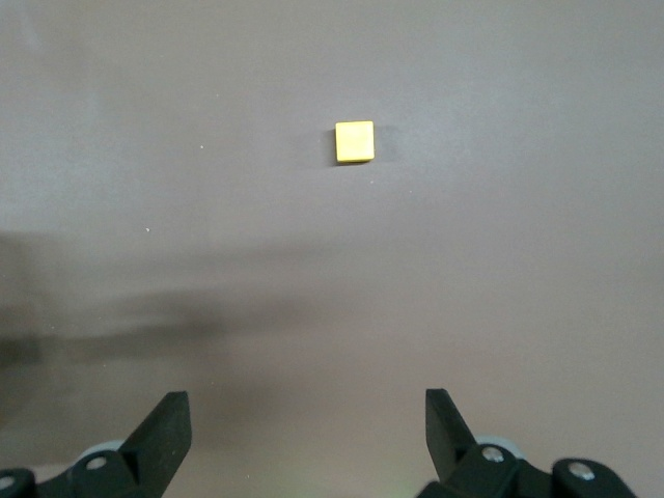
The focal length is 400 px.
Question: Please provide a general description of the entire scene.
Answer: A small yellow block rests on a plain, smooth grey surface in the upper part of the view. Two black gripper fingers with metallic fasteners extend into the frame from the bottom left and bottom right. A soft, dark shadow falls across the left side of the surface.

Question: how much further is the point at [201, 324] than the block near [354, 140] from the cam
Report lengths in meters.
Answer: 0.095 metres

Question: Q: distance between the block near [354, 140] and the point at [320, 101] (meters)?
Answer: 0.088 metres

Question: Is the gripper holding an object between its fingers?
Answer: No, the gripper is not holding anything between its fingers.

